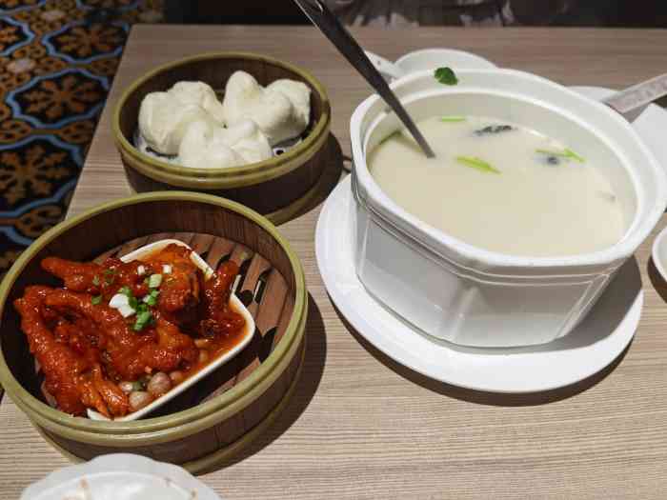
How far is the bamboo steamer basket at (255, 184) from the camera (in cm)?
44.9
